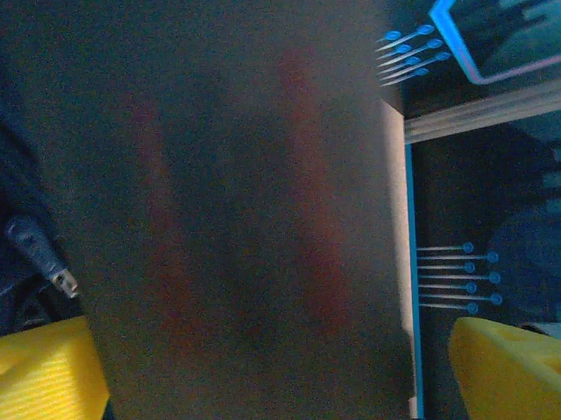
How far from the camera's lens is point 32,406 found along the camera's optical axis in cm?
6.3

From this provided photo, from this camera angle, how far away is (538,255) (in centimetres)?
57.0

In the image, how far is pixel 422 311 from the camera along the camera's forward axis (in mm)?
678

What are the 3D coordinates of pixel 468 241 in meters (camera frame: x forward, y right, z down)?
(0.646, 0.358, 0.060)

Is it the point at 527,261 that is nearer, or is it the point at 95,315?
the point at 95,315

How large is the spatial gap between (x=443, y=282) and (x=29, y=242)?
2.238ft

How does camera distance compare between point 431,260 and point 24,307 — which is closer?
point 24,307

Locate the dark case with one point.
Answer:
(245, 175)

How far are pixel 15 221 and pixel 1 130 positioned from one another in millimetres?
39

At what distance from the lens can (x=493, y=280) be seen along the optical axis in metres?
0.607

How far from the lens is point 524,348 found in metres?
0.071

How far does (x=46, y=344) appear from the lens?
0.072 metres

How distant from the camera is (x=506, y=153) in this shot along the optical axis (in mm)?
626

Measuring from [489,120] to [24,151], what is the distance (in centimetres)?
72.5

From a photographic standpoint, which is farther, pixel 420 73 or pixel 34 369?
pixel 420 73

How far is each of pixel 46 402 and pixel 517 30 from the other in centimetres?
61.3

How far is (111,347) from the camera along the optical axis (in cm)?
7.9

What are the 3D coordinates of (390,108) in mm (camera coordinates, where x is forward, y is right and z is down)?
(669, 216, -198)
